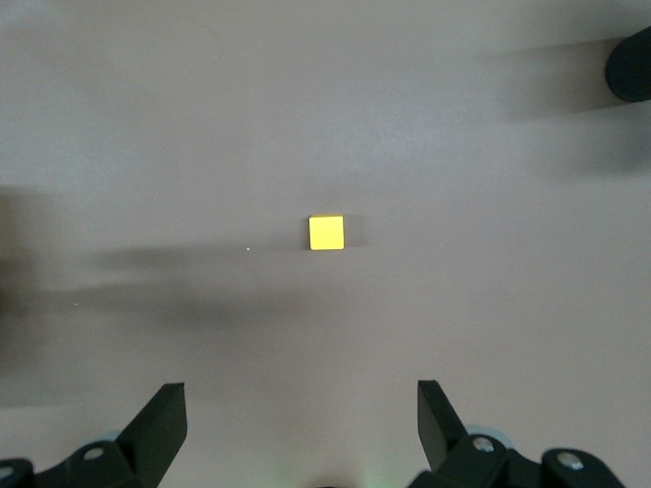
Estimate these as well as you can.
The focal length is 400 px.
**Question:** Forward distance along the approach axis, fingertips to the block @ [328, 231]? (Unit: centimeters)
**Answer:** roughly 42 cm

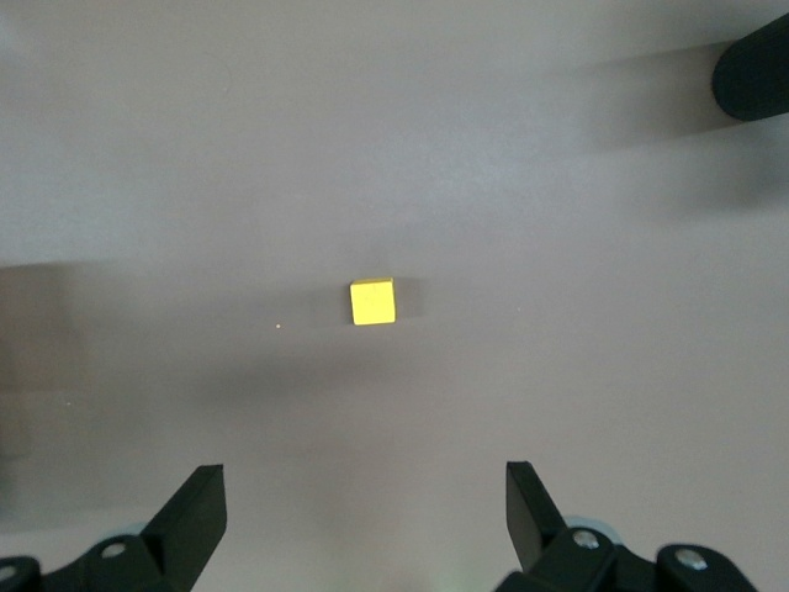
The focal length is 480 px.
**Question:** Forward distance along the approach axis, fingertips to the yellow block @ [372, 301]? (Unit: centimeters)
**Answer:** roughly 40 cm

